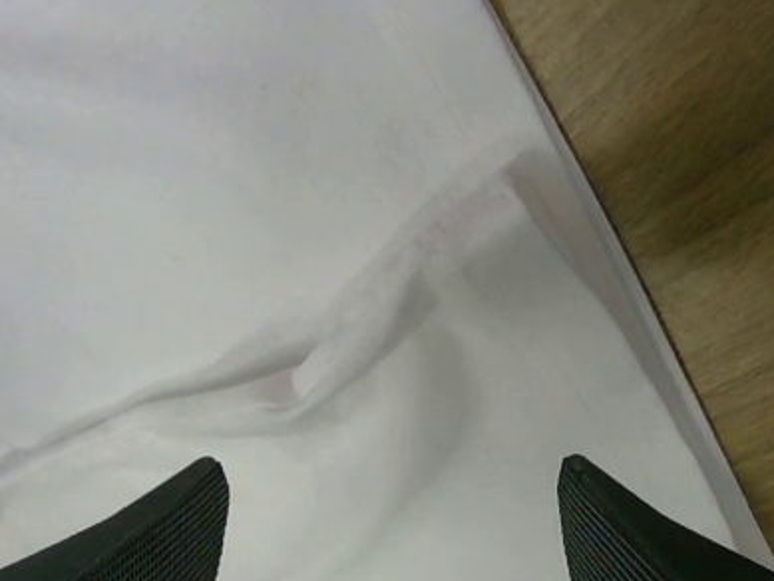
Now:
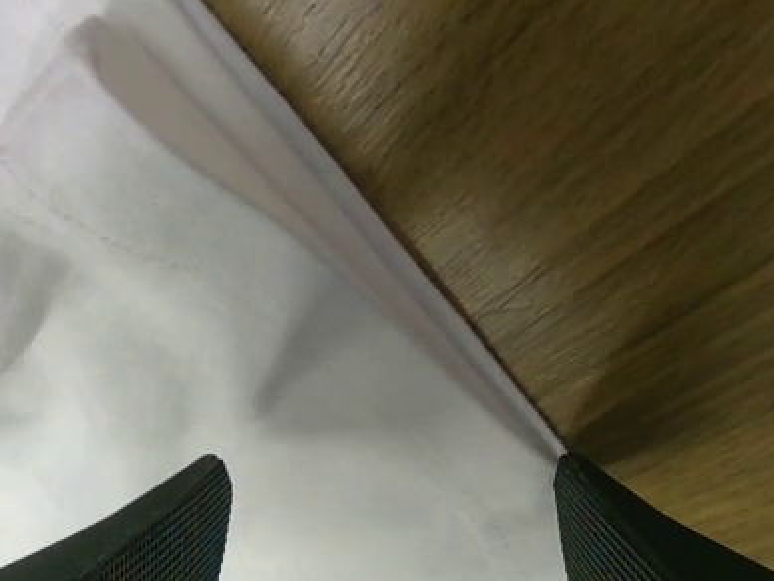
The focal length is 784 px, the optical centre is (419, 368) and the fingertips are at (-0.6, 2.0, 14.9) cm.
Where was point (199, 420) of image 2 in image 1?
[469, 434]
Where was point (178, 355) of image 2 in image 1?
[476, 383]
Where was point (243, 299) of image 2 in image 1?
[548, 349]
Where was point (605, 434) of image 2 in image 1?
out of view
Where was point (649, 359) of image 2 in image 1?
out of view
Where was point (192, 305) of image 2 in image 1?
[506, 348]
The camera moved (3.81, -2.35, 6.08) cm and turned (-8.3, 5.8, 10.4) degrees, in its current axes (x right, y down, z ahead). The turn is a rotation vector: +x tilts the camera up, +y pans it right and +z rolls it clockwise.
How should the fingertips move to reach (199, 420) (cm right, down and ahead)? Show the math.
Same point in image 1: (469, 434)
Lens distortion: small
Corrected for the turn = (469, 434) rotated by (8.3, -5.8, -10.4) degrees = (391, 318)
Parallax in x = 391 - 199 = 192 px
Pixels from centre = 391 - 419 = -28 px
Depth = (focal length * move right - pixels from centre * move ahead) / parallax = (784 * 3.81 - (-28) * 6.08) / 192 = (2987.04 - (-170.24)) / 192 = 3157.28 / 192 = 16.4 cm
Right of the camera = (x - centre x) * depth / focal length = (199 - 419) * 16.4 / 784 = -4.6 cm
Down from the camera = (y - centre y) * depth / focal length = (420 - 368) * 16.4 / 784 = 1.1 cm
Offset = (right, down, depth) - fingertips = (-4.6, 1.1, 16.4) - (-0.6, 2.0, 14.9) = (-4.0, -0.9, 1.5) cm
Is that point where the fingertips would close? no
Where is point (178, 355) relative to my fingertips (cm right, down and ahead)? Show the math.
Same point in image 1: (476, 383)
Lens distortion: small
Corrected for the turn = (476, 383) rotated by (8.3, -5.8, -10.4) degrees = (388, 266)
Parallax in x = 388 - 178 = 210 px
Pixels from centre = 388 - 419 = -31 px
Depth = (focal length * move right - pixels from centre * move ahead) / parallax = (784 * 3.81 - (-31) * 6.08) / 210 = (2987.04 - (-188.48)) / 210 = 3175.52 / 210 = 15.1 cm
Right of the camera = (x - centre x) * depth / focal length = (178 - 419) * 15.1 / 784 = -4.6 cm
Down from the camera = (y - centre y) * depth / focal length = (355 - 368) * 15.1 / 784 = -0.3 cm
Offset = (right, down, depth) - fingertips = (-4.6, -0.3, 15.1) - (-0.6, 2.0, 14.9) = (-4.0, -2.3, 0.2) cm
Is that point where the fingertips would close? no
